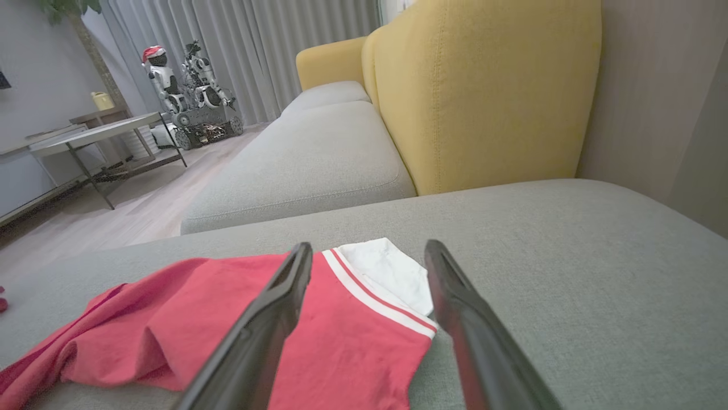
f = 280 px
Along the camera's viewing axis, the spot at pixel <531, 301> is 24 centimetres out.
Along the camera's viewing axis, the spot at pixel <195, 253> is 41 centimetres out.
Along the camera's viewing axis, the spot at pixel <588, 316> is 22 centimetres out.
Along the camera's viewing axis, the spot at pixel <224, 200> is 65 centimetres out.
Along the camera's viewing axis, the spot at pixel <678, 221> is 32 centimetres out.
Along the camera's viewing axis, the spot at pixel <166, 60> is 304 centimetres out.
